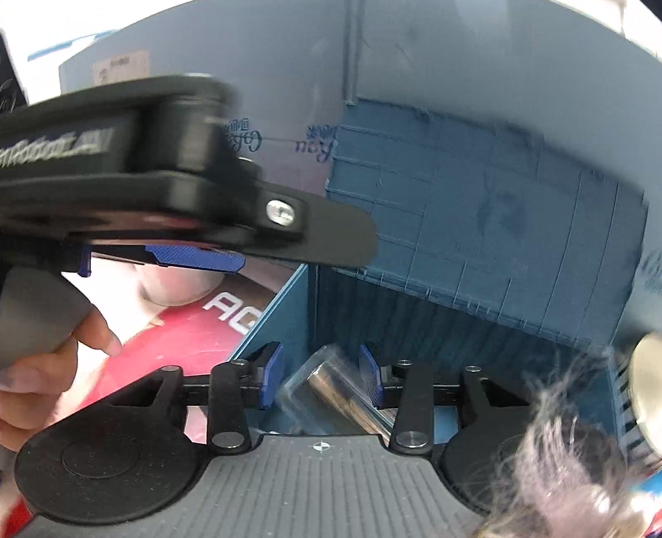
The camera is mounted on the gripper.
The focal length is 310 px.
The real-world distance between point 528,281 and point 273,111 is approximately 22 centimeters.
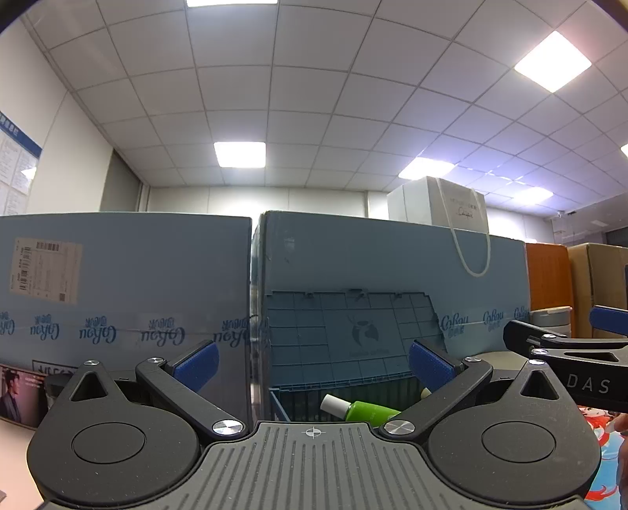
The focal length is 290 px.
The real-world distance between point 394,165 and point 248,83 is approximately 215 centimeters.
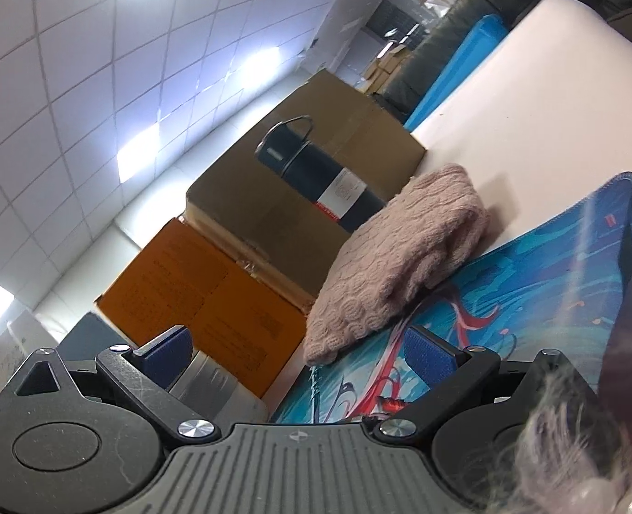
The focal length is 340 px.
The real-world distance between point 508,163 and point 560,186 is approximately 11 centimeters.
